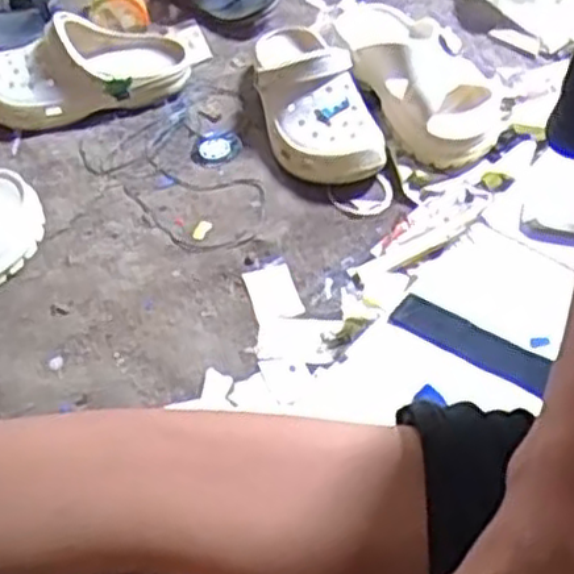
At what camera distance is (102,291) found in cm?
85.5

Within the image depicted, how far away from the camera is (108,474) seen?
0.47 metres

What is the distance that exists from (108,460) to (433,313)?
305 millimetres

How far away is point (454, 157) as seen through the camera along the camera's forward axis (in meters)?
0.90

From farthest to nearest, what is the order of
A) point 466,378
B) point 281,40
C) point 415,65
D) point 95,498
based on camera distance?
point 281,40 → point 415,65 → point 466,378 → point 95,498

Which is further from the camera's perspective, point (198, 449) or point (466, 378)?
point (466, 378)

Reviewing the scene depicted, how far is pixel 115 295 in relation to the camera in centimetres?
85.3

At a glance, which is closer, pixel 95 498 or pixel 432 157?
pixel 95 498

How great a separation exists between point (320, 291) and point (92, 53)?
0.41 m

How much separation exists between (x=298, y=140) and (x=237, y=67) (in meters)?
0.20

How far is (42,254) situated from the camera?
882 millimetres

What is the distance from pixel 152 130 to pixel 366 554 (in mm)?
633

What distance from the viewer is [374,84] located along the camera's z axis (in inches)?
38.30

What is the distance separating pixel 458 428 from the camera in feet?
1.65

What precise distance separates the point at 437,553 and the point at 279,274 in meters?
0.43

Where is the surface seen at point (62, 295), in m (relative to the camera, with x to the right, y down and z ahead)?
(-0.211, 0.008, 0.849)

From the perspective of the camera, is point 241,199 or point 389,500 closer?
point 389,500

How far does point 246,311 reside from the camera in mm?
839

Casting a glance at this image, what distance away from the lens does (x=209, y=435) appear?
1.639 feet

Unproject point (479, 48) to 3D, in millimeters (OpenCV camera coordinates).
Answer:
(219, -272, 1038)

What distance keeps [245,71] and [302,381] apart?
41.8 centimetres

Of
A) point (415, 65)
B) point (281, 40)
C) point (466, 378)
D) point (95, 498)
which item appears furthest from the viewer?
point (281, 40)

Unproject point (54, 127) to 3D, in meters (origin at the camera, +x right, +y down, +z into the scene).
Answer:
(-0.257, -0.177, 0.997)
